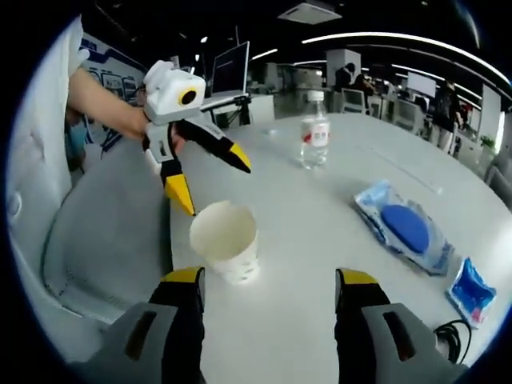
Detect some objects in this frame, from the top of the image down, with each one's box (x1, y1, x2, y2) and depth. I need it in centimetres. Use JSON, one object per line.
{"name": "computer monitor", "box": [211, 42, 250, 96], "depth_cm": 60.4}
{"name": "gray chair", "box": [342, 89, 366, 114], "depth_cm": 239.1}
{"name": "clear plastic bottle", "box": [300, 90, 330, 169], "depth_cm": 30.5}
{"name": "white paper cup", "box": [190, 201, 259, 284], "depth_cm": 15.1}

